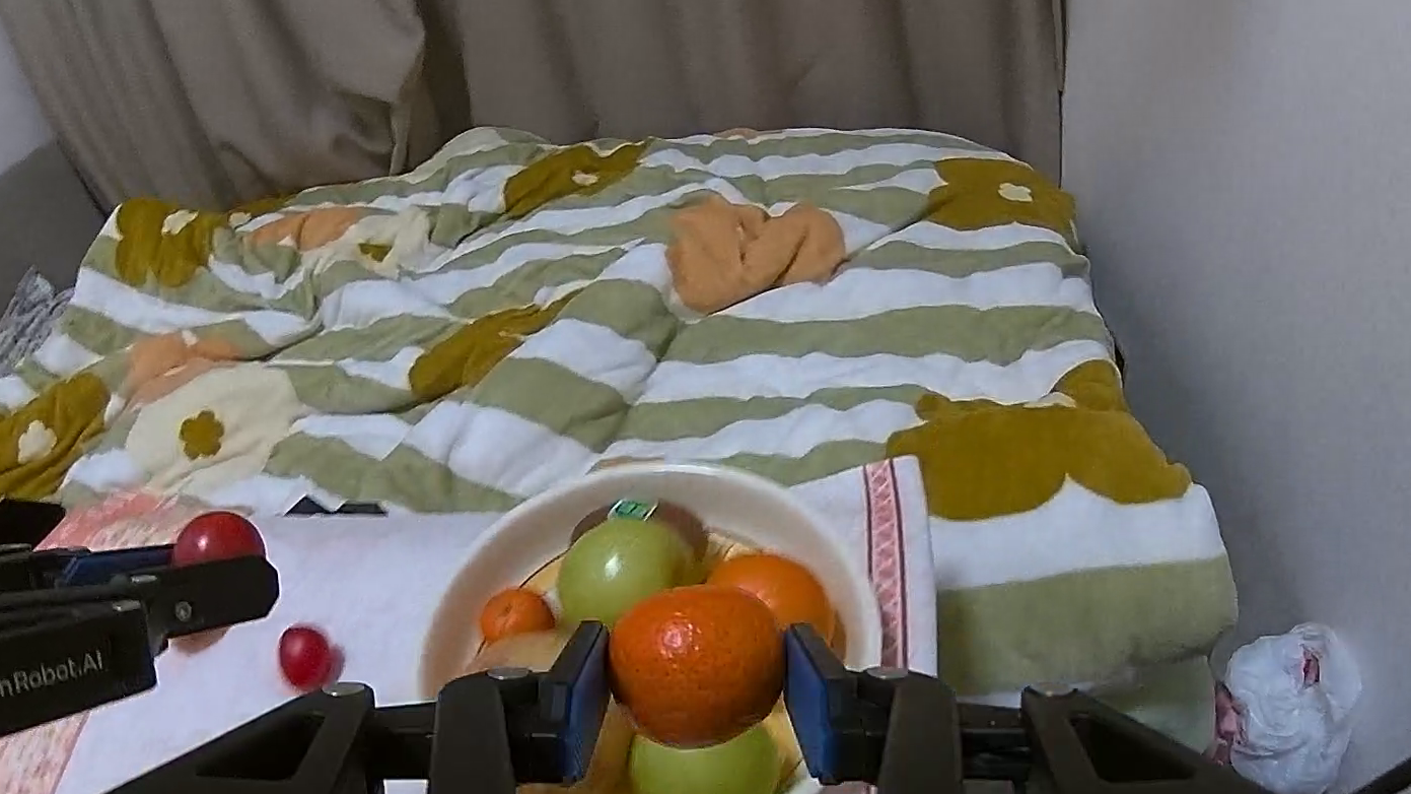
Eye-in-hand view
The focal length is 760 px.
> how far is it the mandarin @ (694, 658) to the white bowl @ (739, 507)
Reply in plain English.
The real-world distance between the mandarin @ (694, 658) and the white bowl @ (739, 507) is approximately 9.3 inches.
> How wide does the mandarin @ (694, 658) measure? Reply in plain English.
Measured across, the mandarin @ (694, 658) comes to 1.2 inches.
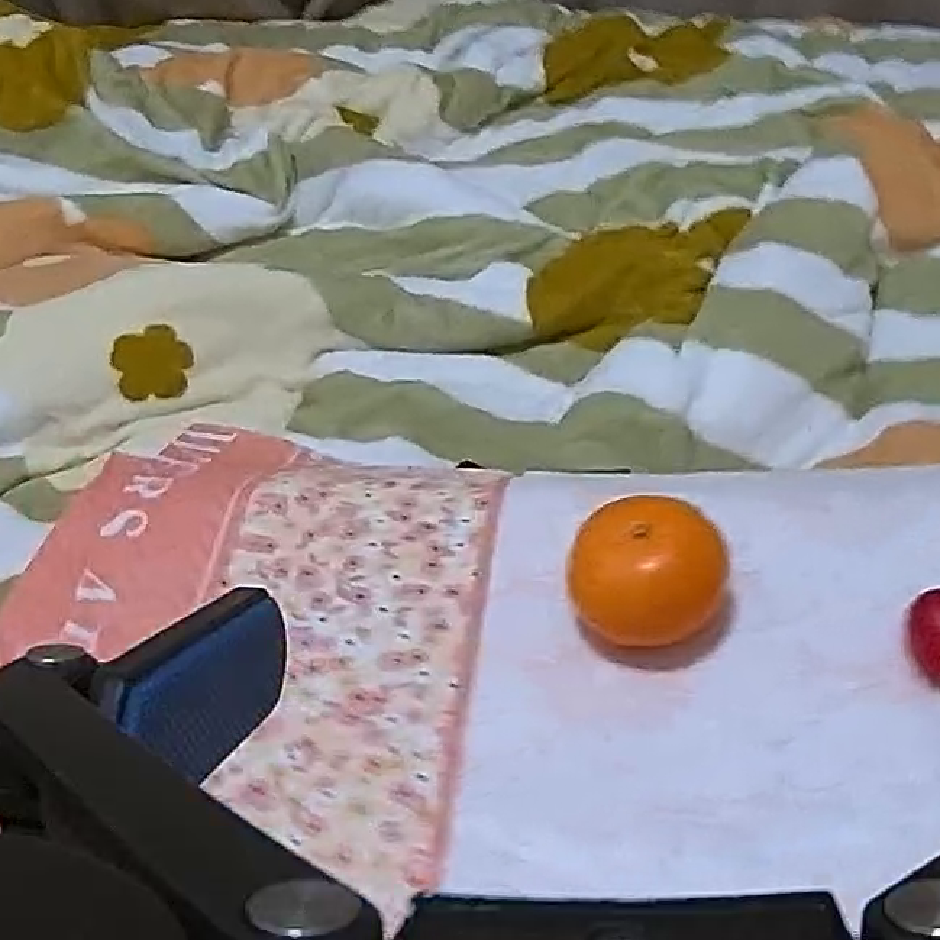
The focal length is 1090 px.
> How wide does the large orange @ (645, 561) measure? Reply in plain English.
Measured across, the large orange @ (645, 561) comes to 2.2 inches.
